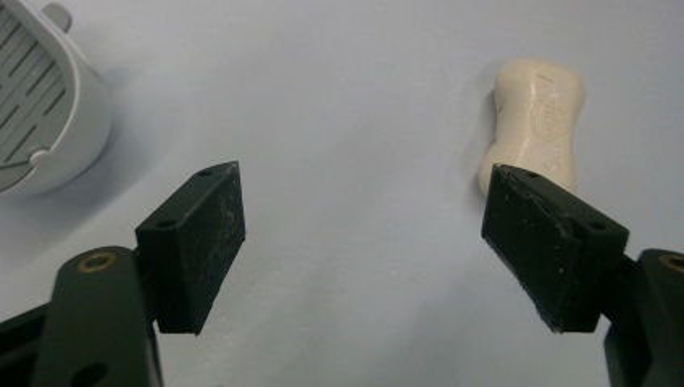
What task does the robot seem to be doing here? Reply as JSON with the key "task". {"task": "picking up the soap bar, probably to place it in the soap dish"}
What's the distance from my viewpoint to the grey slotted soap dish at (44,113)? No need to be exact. 7in from the camera.
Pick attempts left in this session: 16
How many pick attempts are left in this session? 16 pick attempts
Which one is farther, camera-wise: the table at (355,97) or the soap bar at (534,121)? I think the table.
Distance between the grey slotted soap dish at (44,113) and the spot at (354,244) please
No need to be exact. My estimate is 7in.
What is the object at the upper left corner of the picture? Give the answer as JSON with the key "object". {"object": "light grey slotted soap dish"}
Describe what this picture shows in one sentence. An open black two-fingered gripper is over a pale surface with a cream bar of soap on the right and part of a slotted light grey dish at the upper left.
